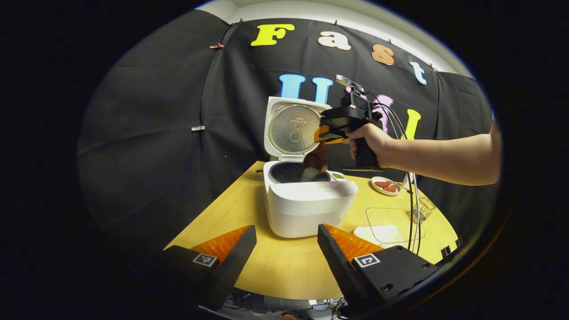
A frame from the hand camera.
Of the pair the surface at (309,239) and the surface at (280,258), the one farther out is the surface at (309,239).
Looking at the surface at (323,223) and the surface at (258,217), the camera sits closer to the surface at (323,223).
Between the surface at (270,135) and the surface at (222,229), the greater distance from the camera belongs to the surface at (270,135).
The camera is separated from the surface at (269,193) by 305 mm.
